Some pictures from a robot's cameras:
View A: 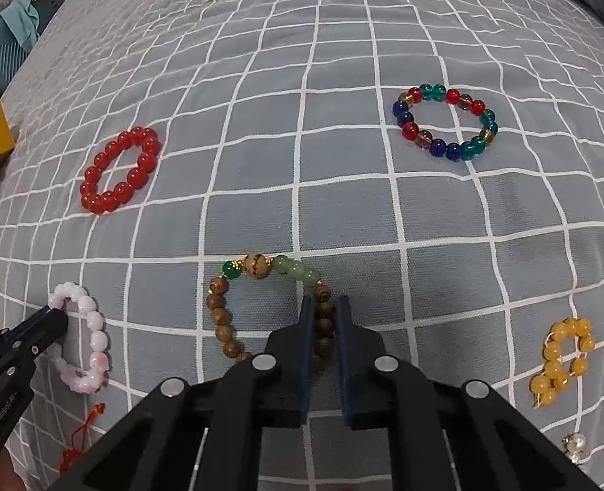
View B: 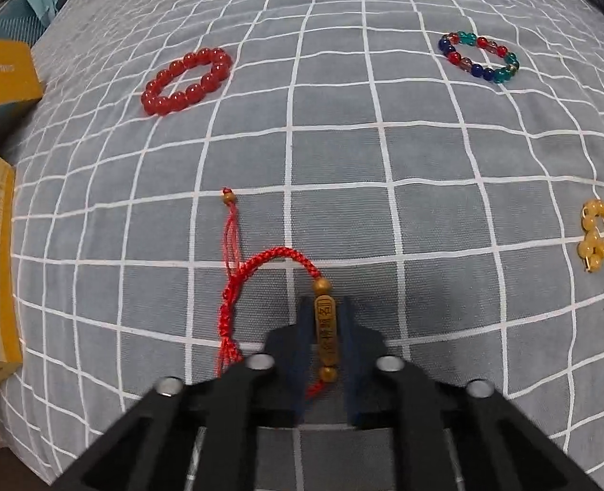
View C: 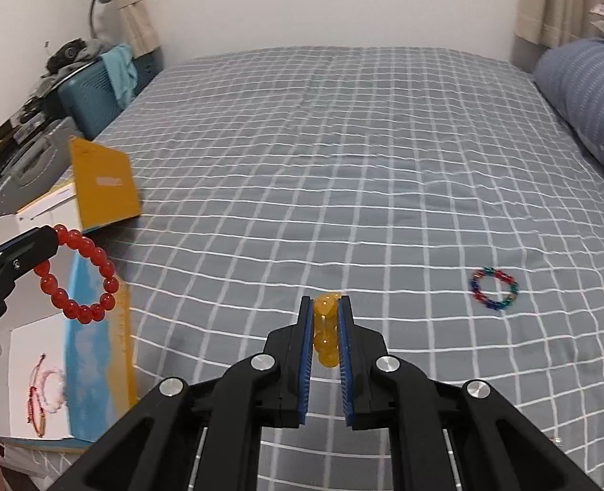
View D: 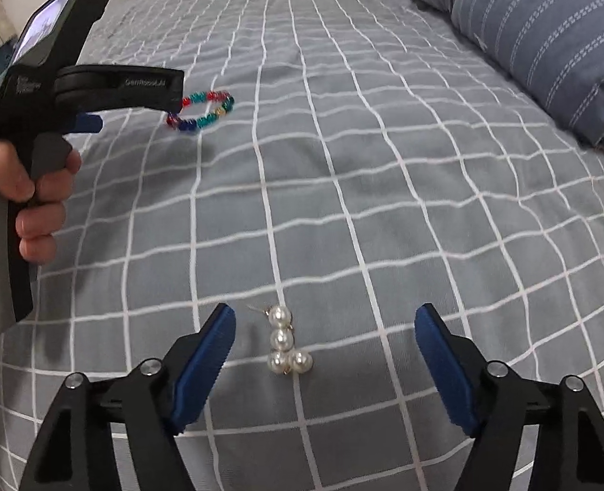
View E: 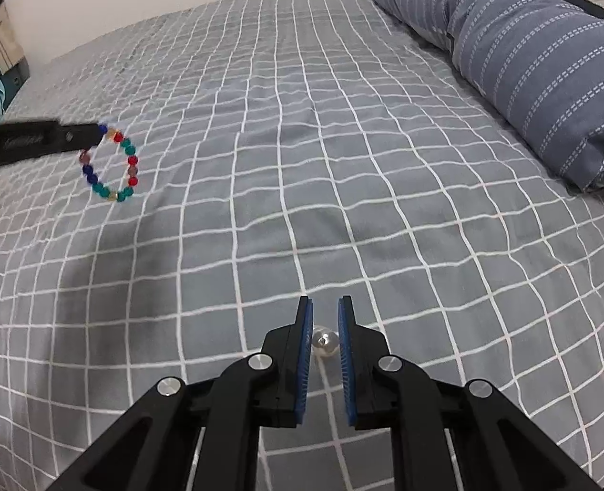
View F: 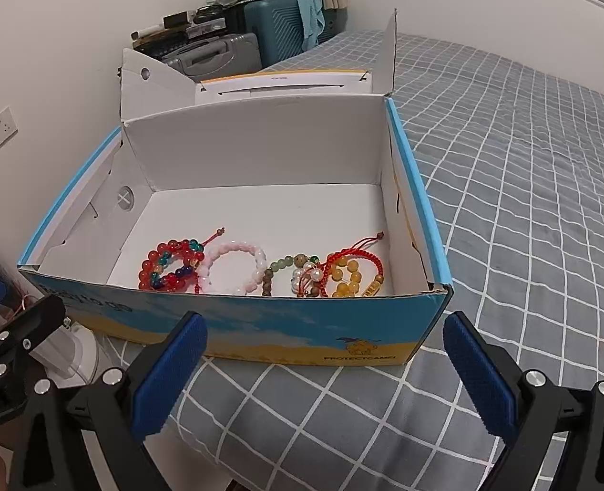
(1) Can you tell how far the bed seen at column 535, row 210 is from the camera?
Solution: 30.2 centimeters
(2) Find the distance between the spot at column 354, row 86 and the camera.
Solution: 46.9 centimeters
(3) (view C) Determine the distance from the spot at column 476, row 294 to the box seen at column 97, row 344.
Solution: 43.0 centimeters
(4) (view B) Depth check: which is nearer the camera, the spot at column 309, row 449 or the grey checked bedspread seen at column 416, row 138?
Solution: the spot at column 309, row 449
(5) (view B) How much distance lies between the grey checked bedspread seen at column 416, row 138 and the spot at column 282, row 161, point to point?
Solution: 7.2 centimeters
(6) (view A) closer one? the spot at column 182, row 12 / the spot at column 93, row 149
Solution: the spot at column 93, row 149
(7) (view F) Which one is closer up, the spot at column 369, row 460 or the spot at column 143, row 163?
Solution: the spot at column 369, row 460
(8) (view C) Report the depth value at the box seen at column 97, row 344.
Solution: 24.3 centimeters
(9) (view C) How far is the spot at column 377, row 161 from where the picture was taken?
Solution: 50.3 centimeters
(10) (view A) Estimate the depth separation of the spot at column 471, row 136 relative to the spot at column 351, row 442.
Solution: 3.7 centimeters
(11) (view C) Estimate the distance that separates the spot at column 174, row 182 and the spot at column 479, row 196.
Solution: 56.4 centimeters
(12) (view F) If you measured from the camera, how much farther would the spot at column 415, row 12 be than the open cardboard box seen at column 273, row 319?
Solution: 69.1 centimeters
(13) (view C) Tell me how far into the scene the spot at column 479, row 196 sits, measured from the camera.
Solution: 41.7 centimeters
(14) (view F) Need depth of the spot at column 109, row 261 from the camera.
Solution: 30.7 centimeters
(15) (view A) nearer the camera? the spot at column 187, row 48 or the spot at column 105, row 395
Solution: the spot at column 105, row 395
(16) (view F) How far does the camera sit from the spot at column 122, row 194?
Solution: 33.0 centimeters
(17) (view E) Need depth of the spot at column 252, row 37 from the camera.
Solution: 58.1 centimeters
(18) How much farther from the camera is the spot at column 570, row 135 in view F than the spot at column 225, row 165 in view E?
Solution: 15.6 centimeters
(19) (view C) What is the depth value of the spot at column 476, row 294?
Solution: 30.1 centimeters
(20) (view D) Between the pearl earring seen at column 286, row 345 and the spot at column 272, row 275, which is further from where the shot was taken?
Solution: the spot at column 272, row 275
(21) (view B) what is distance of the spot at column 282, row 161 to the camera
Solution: 14.6 centimeters
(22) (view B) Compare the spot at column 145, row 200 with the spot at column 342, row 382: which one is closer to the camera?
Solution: the spot at column 342, row 382
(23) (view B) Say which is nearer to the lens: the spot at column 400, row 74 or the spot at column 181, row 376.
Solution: the spot at column 181, row 376
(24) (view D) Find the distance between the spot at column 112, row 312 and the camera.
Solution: 15.2 centimeters
